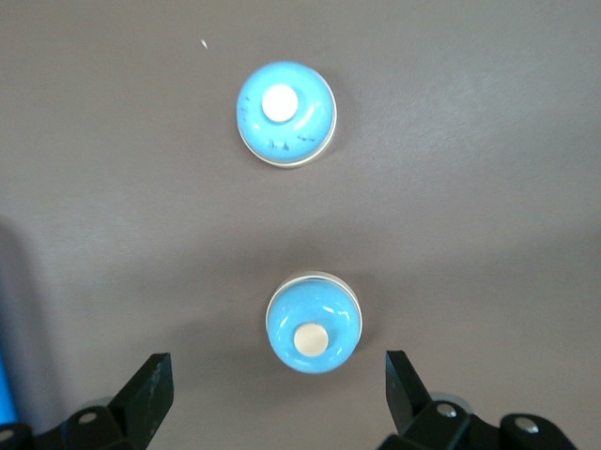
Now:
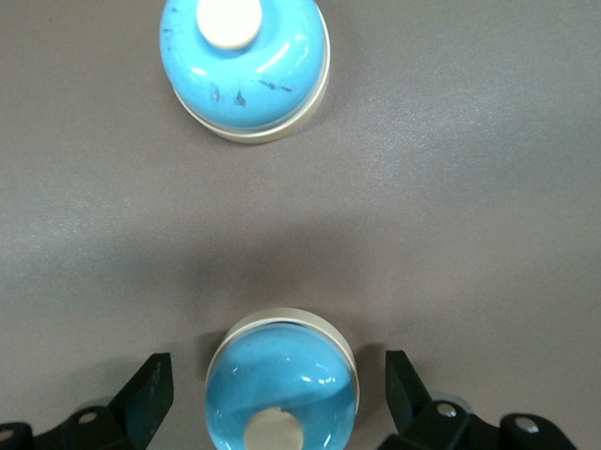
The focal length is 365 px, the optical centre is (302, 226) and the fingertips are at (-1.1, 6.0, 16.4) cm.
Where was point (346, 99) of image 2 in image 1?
[347, 138]
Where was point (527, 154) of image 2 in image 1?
[465, 168]
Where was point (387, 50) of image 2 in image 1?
[372, 106]
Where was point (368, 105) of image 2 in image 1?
[362, 141]
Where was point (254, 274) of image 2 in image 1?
[293, 250]
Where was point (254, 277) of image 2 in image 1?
[292, 252]
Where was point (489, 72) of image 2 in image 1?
[438, 117]
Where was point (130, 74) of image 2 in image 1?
[211, 127]
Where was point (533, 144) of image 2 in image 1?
[469, 162]
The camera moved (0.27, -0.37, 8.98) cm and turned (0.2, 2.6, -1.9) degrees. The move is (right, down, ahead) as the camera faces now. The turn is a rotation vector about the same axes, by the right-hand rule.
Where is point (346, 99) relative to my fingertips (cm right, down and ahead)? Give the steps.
Match in image 1: (347, 138)
Lens distortion: small
Without the rotation = (347, 138) rotated by (-0.2, -2.6, 1.9) degrees = (333, 141)
Shift in y = 141 - 99 = 42 px
Pixels from centre = 141 - 226 = -85 px
Depth = (focal length * move down - pixels from centre * move ahead) / shift = (365 * (-0.37) - (-85) * 8.98) / 42 = (-135.05 - (-763.3)) / 42 = 628.25 / 42 = 15.0 cm
Right of the camera = (x - centre x) * depth / focal length = (346 - 302) * 15.0 / 365 = 1.8 cm
Down from the camera = (y - centre y) * depth / focal length = (99 - 226) * 15.0 / 365 = -5.2 cm
From the fingertips = (right, down, depth) - fingertips = (1.8, -5.2, 15.0) - (-1.1, 6.0, 16.4) = (2.9, -11.2, -1.4) cm
Between the fingers? no
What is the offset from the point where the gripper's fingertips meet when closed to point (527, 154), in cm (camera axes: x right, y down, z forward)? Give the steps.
Match in image 1: (465, 168)
Lens distortion: small
Without the rotation = (465, 168) rotated by (-0.2, -2.6, 1.9) degrees = (447, 175)
Shift in x = 447 - 527 = -80 px
Pixels from centre = 447 - 302 = 145 px
Depth = (focal length * move right - pixels from centre * move ahead) / shift = (365 * 0.27 - 145 * 8.98) / (-80) = (98.55 - 1302.1) / (-80) = -1203.55 / (-80) = 15.0 cm
Right of the camera = (x - centre x) * depth / focal length = (527 - 302) * 15.0 / 365 = 9.2 cm
Down from the camera = (y - centre y) * depth / focal length = (154 - 226) * 15.0 / 365 = -3.0 cm
From the fingertips = (right, down, depth) - fingertips = (9.2, -3.0, 15.0) - (-1.1, 6.0, 16.4) = (10.3, -9.0, -1.4) cm
Between the fingers? no
